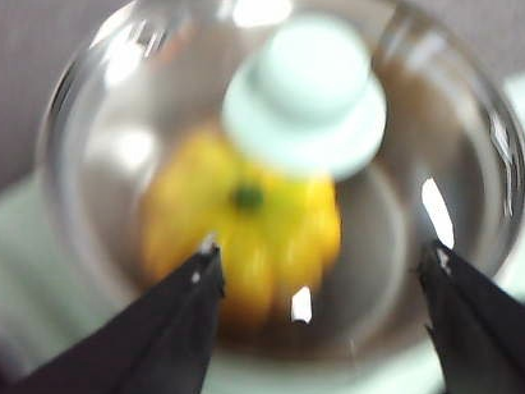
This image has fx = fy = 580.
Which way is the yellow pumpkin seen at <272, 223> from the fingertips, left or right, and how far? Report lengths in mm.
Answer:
20 millimeters left.
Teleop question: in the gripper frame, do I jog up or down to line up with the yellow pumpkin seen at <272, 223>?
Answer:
Down.
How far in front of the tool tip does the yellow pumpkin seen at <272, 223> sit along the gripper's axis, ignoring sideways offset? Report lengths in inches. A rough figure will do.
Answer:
~3 inches.
